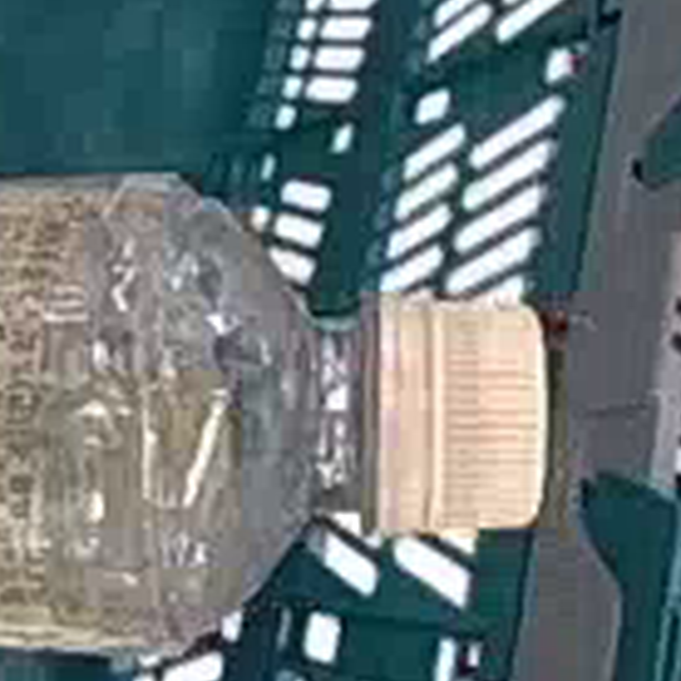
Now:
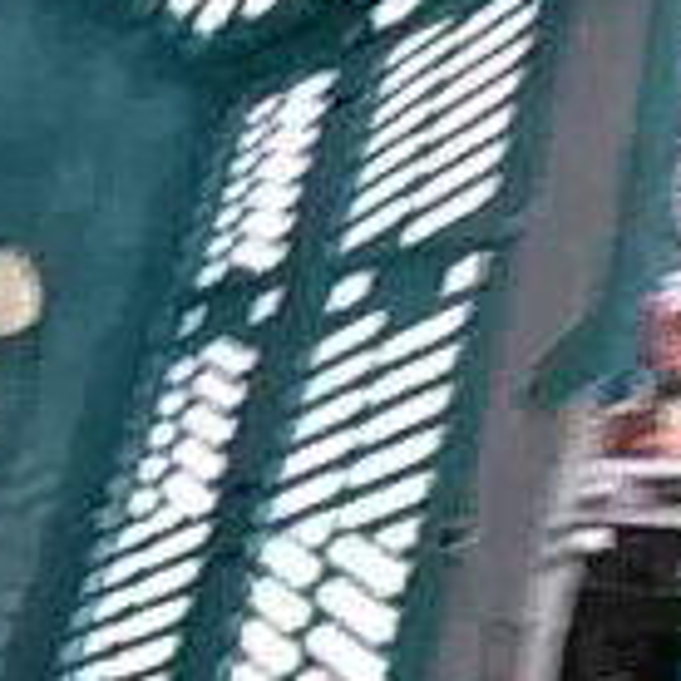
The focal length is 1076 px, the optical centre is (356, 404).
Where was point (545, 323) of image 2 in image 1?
[658, 89]
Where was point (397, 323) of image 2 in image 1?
[487, 127]
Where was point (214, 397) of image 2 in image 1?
[292, 237]
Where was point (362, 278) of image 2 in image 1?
[441, 96]
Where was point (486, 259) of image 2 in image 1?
[576, 51]
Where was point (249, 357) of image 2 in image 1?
[324, 195]
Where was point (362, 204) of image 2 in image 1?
[447, 11]
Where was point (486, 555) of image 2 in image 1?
[603, 341]
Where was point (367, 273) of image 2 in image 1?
[445, 92]
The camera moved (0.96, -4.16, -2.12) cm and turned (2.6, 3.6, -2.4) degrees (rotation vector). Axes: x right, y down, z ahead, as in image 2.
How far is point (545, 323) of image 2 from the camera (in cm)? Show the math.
Same point in image 1: (658, 89)
Lens distortion: small
Corrected for the turn = (658, 89) rotated by (-2.6, -3.6, 2.4) degrees = (595, 157)
Disparity in y = 157 − 323 = -166 px
Pixels from centre = 157 − 404 = -247 px
Depth = (focal length × move down − pixels from centre × move ahead) ÷ disparity = (1076 × (-4.16) − (-247) × (-2.12)) ÷ (-166) = (-4476.16 − 523.64) ÷ (-166) = -4999.8 ÷ (-166) = 30.1 cm
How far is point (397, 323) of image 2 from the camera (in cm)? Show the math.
Same point in image 1: (487, 127)
Lens distortion: small
Corrected for the turn = (487, 127) rotated by (-2.6, -3.6, 2.4) degrees = (428, 184)
Disparity in y = 184 − 323 = -139 px
Pixels from centre = 184 − 404 = -220 px
Depth = (focal length × move down − pixels from centre × move ahead) ÷ disparity = (1076 × (-4.16) − (-220) × (-2.12)) ÷ (-139) = (-4476.16 − 466.4) ÷ (-139) = -4942.56 ÷ (-139) = 35.6 cm
